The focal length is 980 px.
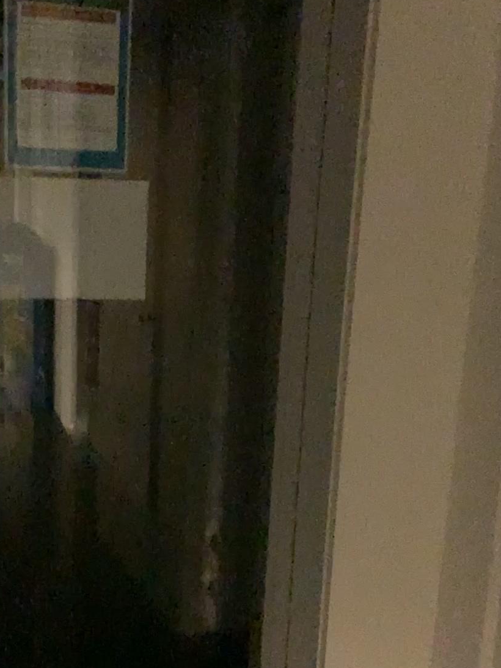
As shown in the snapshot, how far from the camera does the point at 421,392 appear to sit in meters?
1.96

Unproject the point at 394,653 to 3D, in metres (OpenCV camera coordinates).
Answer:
(0.31, 0.68, 2.07)

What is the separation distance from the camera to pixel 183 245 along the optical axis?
2.90 m

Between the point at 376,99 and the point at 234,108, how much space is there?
1062 mm

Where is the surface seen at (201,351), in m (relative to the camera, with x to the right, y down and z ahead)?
(-0.15, 0.05, 2.95)

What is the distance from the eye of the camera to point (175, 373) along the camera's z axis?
3.13m

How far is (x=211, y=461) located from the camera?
2.95 m

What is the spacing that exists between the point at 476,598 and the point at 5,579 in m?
1.95

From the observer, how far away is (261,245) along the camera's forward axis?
285 cm

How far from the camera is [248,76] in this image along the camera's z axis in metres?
2.83

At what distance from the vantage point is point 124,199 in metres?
1.70

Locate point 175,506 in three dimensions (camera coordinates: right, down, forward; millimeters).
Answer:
(-248, 567, 3179)

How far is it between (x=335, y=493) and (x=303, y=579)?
19 centimetres

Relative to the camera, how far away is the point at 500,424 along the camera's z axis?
1915mm

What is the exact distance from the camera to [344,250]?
6.08 ft
